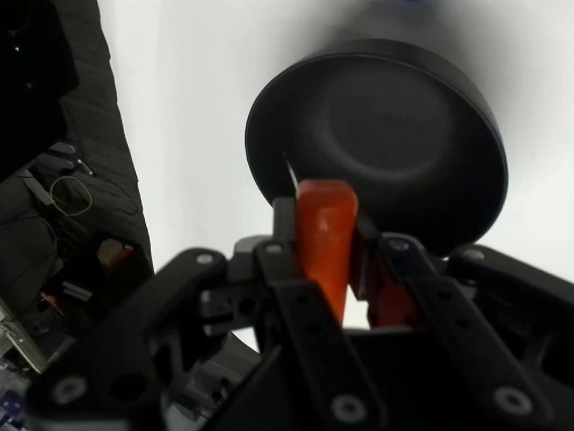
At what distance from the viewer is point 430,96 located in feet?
1.03

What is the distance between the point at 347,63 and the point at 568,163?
0.558 ft

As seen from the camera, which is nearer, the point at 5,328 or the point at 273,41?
the point at 273,41

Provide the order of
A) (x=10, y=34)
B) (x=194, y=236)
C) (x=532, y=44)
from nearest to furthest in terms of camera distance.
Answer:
(x=532, y=44) → (x=194, y=236) → (x=10, y=34)

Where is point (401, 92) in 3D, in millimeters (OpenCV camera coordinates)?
(81, -88, 321)

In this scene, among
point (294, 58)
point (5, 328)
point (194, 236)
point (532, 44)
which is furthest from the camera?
point (5, 328)

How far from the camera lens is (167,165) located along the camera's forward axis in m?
0.52

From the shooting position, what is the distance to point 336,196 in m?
0.14

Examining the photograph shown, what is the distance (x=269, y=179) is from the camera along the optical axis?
346mm

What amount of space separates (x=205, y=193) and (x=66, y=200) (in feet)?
9.85

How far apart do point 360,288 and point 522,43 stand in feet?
0.75

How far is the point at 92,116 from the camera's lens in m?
2.34

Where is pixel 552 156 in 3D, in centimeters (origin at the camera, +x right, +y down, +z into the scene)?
(18.7, -4.2, 32.6)

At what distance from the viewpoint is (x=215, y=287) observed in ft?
0.38

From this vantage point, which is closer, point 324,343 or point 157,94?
point 324,343

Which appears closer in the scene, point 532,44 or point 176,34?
point 532,44

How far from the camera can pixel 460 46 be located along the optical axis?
11.86 inches

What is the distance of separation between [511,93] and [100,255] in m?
3.22

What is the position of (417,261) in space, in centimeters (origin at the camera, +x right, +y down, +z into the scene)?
(3.5, 1.2, 12.2)

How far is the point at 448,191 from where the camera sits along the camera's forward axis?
0.33 metres

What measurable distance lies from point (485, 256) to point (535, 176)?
25.5cm

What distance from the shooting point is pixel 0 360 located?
9.731 feet

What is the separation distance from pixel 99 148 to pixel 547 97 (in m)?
2.56
